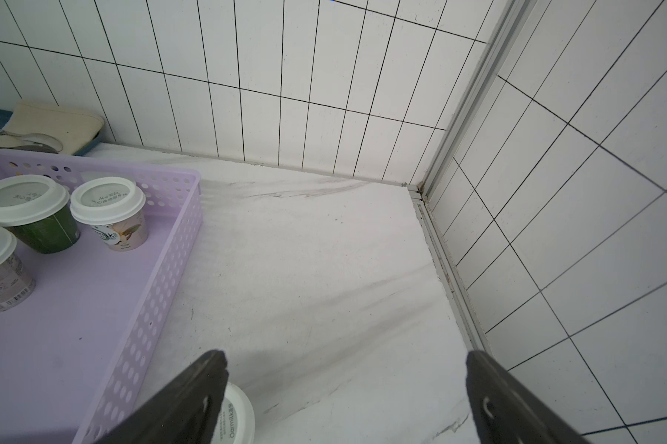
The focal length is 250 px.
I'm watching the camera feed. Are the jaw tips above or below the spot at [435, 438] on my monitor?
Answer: The jaw tips appear above the spot at [435, 438] in the frame.
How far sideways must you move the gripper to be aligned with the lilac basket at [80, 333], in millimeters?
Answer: Roughly 298 millimeters to the left.
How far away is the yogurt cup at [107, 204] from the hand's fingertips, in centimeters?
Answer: Something like 38.1 centimeters.
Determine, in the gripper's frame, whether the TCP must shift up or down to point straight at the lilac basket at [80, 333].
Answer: It's down.
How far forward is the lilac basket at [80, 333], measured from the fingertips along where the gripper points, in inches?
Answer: 5.1 inches more.
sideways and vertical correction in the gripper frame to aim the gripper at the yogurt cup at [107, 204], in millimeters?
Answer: It's 305 millimeters to the left and 35 millimeters down.
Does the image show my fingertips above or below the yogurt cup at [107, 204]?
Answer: In the image, the fingertips are below the yogurt cup at [107, 204].
